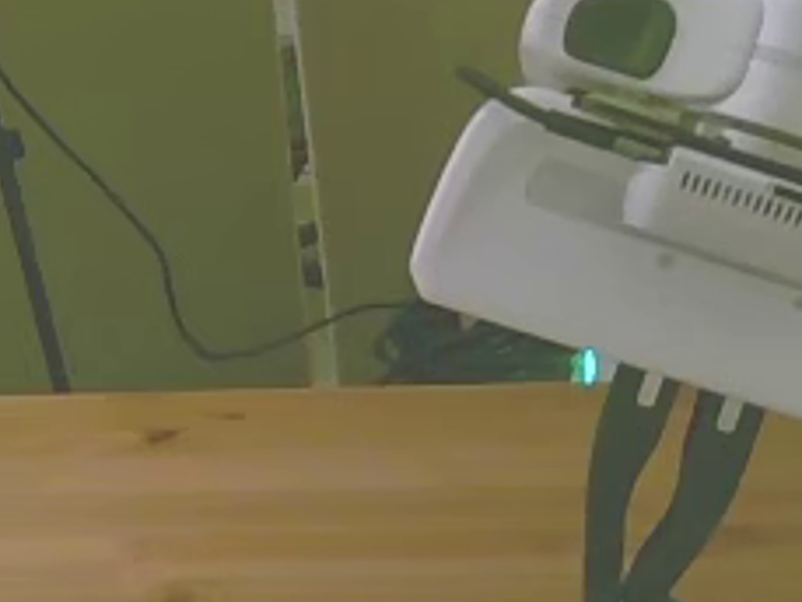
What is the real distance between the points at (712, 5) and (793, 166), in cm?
5.3
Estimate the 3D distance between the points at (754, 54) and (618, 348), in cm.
9.8
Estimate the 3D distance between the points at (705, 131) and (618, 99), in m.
0.030
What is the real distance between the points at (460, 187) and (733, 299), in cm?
9.3
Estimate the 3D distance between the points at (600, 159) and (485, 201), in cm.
3.8
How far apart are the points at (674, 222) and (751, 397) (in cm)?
6.1
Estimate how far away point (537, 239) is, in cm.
42.9
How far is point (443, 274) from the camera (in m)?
0.432
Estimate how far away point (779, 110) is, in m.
0.393
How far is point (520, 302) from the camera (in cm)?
43.3
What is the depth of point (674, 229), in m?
0.429
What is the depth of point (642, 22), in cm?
39.9
